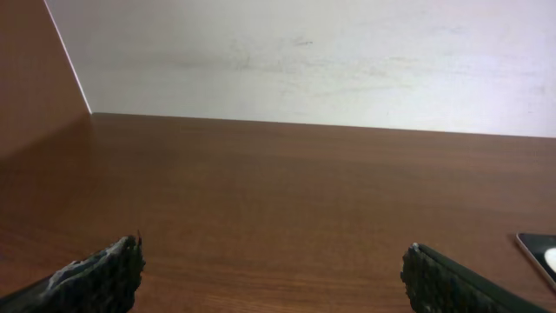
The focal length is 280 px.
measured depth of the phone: 32 centimetres
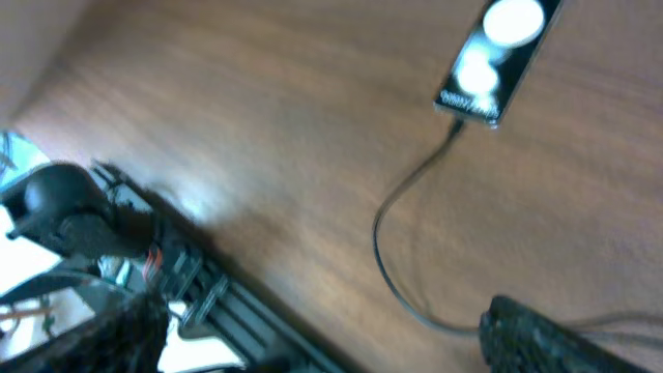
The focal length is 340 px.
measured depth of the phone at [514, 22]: 36 centimetres
